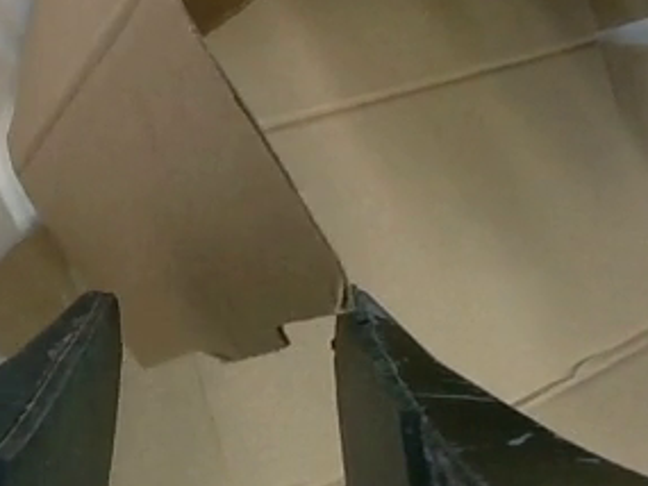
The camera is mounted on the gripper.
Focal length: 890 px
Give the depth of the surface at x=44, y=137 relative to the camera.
around 16.2cm

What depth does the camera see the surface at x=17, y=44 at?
around 18.8cm

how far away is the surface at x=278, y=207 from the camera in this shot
around 12.8cm

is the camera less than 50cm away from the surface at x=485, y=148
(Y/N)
Y

